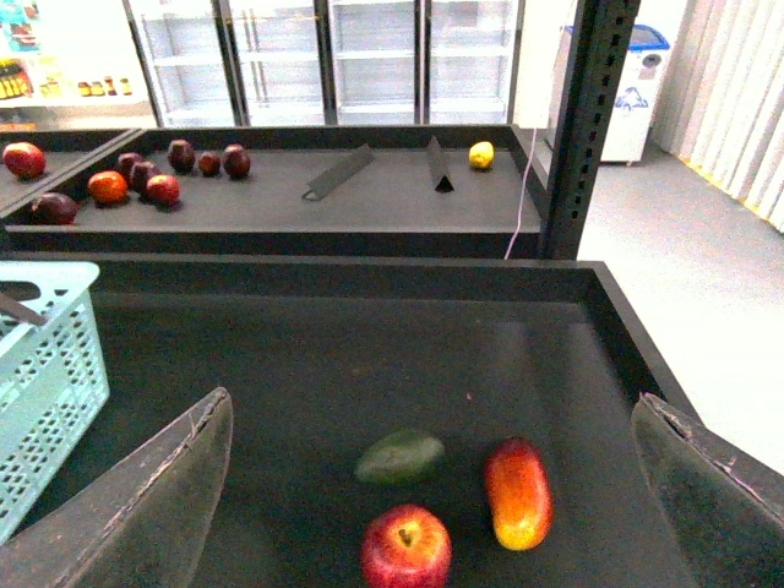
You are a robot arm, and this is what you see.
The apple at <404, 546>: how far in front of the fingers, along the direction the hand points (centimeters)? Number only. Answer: 17.6
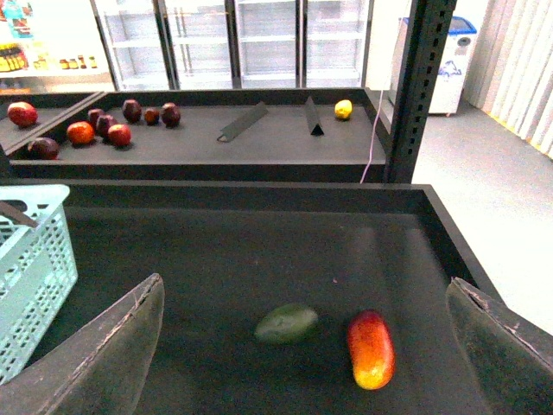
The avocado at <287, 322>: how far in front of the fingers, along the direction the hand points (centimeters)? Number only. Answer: 28.3
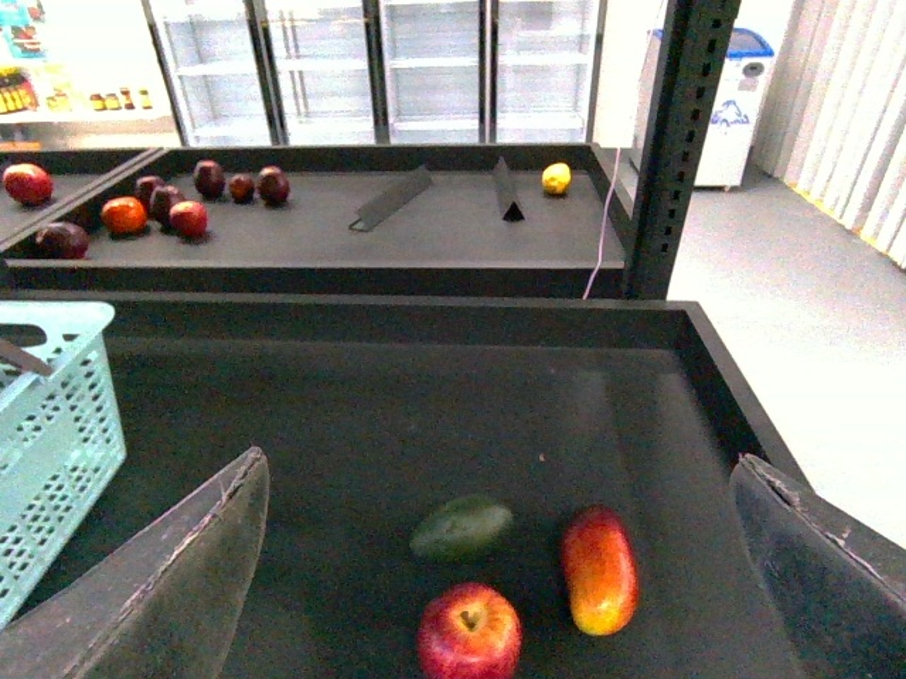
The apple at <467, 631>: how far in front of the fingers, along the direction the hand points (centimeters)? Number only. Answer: 17.6
